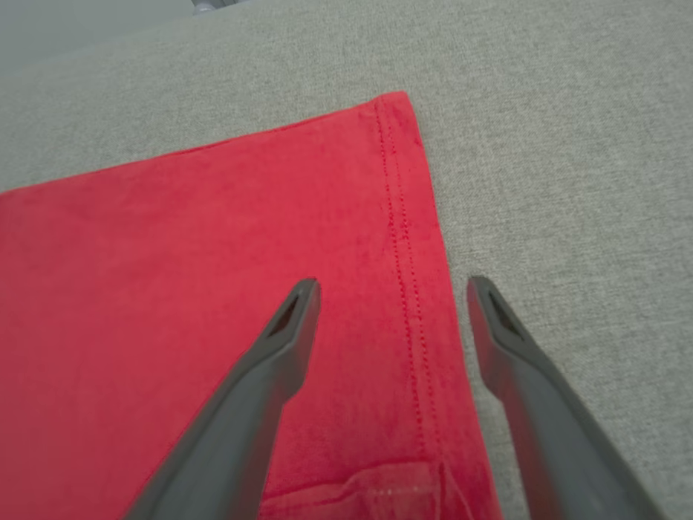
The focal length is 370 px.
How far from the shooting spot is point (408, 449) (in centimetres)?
10.7

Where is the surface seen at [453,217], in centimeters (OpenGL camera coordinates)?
(4.2, 1.7, -13.9)

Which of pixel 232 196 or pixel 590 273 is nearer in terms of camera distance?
pixel 590 273

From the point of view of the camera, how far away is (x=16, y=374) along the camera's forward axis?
151 mm

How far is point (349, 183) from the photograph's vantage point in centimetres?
15.4

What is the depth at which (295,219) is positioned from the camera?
0.15m

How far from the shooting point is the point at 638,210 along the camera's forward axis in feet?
0.41

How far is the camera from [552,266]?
0.12 m

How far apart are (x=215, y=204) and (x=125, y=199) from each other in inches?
1.88

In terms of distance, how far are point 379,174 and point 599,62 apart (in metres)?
0.12

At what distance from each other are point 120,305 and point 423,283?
0.396 feet

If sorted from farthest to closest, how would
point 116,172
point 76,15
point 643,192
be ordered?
point 76,15 > point 116,172 > point 643,192

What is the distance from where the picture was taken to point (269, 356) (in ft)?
0.26

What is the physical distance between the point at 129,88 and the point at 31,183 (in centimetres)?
7.6

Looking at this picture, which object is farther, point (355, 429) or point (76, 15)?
point (76, 15)

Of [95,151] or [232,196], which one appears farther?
[95,151]

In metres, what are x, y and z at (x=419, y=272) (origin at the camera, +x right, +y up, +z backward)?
(0.026, -0.004, -0.130)

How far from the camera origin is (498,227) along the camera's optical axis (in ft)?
0.44

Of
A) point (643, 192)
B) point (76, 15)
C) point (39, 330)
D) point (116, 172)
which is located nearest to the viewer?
point (643, 192)

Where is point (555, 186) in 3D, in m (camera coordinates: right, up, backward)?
(0.081, 0.029, -0.136)

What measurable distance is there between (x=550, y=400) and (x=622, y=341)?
0.07 meters

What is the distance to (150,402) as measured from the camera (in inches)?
5.24

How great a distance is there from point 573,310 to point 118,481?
16.1 centimetres
